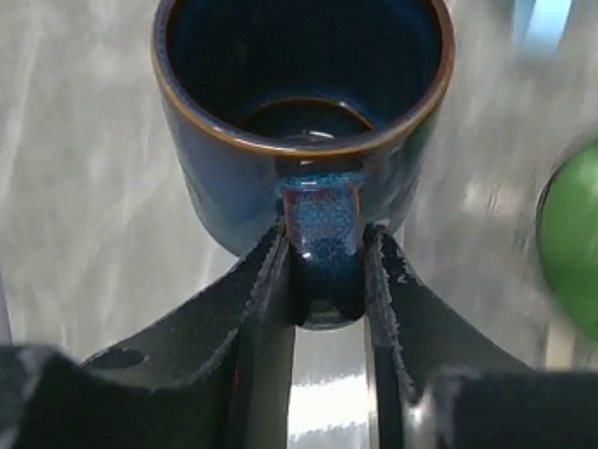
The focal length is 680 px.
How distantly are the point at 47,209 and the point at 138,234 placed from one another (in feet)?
0.181

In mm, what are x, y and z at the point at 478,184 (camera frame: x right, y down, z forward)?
(102, -22, 375)

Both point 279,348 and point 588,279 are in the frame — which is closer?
point 279,348

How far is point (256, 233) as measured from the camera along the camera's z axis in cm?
16.2

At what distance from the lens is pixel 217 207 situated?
0.525ft

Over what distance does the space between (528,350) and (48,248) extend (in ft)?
0.913

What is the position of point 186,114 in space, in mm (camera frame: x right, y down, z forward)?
(-22, -22, 132)

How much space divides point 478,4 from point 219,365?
13.69 inches

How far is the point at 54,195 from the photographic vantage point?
1.313 feet

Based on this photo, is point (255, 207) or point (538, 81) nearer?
point (255, 207)

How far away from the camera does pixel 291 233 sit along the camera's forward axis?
0.133 meters

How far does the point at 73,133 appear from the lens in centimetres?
39.8

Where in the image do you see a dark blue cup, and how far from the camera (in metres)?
(305, 67), 0.187 metres

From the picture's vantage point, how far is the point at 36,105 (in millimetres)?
400

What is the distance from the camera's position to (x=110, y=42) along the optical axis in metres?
0.394

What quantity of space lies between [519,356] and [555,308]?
11.0cm

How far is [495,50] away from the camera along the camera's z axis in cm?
37.1
